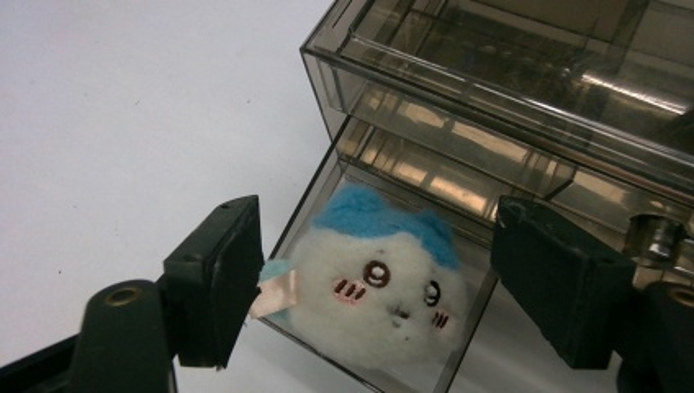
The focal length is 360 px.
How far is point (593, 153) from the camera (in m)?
0.08
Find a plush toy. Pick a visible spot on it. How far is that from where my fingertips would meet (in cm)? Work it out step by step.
Where the fingertips would meet: pixel (374, 223), depth ~ 11.2 cm
Plush toy: pixel (377, 313), depth ~ 10.5 cm
Ahead = object depth - fingertip depth = 10.5 - 11.2 = -0.7 cm
Right of the fingertips ~ 0.0 cm
Down from the fingertips ~ 2.6 cm
Total distance = sqrt(ahead**2 + right**2 + down**2) = sqrt((-0.7)**2 + 0.0**2 + 2.6**2) = 2.7 cm
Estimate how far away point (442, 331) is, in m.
0.12
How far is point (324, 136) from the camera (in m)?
0.21
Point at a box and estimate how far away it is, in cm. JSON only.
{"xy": [493, 99], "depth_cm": 8.7}
